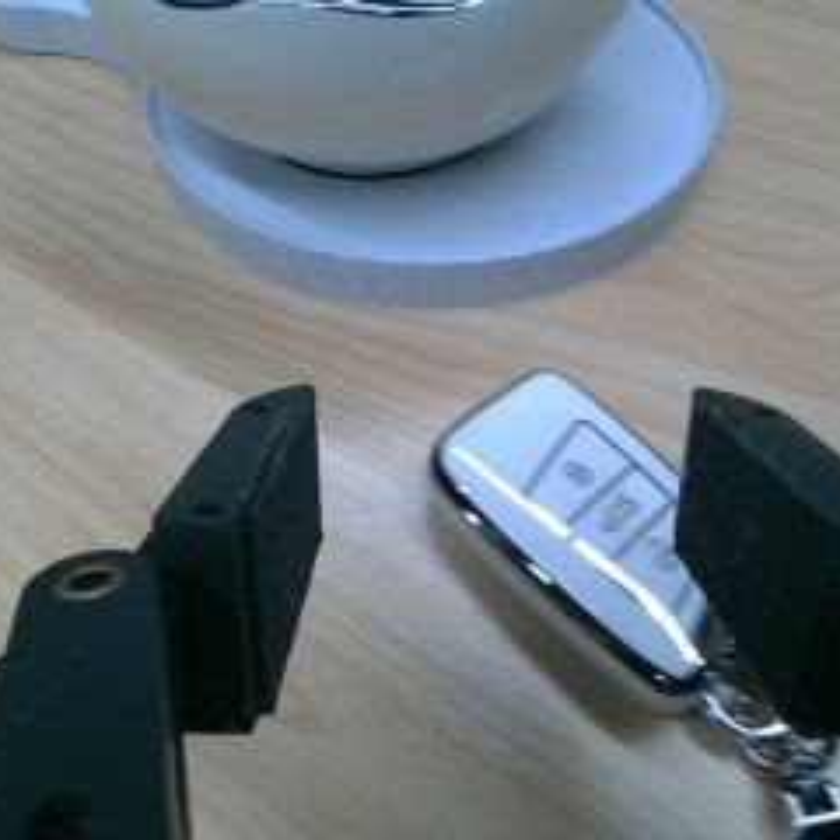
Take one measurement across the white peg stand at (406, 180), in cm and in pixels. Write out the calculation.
Real size ≈ 14.6 cm
Endpoints: (188, 219), (716, 126)
Size in the image = √((716 − 188)² + (219 − 126)²) = 536 px
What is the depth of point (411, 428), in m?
0.170
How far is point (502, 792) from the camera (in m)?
0.128
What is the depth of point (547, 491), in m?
0.141
